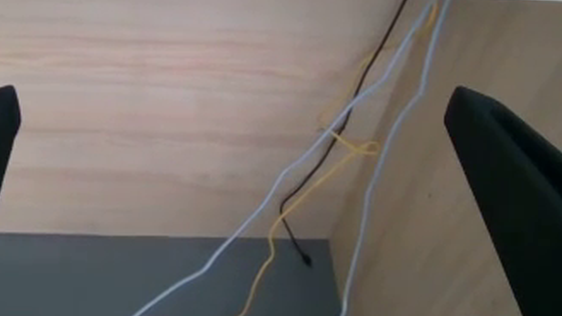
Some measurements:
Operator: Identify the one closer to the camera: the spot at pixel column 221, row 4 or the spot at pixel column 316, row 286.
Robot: the spot at pixel column 221, row 4
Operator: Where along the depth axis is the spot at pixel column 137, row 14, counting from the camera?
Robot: 755 millimeters
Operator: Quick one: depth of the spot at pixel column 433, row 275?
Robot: 815 millimeters
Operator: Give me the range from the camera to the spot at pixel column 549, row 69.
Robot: 600 millimeters
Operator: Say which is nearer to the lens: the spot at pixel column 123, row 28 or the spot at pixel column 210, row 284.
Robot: the spot at pixel column 123, row 28
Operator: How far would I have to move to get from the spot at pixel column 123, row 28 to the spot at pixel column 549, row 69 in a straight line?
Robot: 512 millimeters
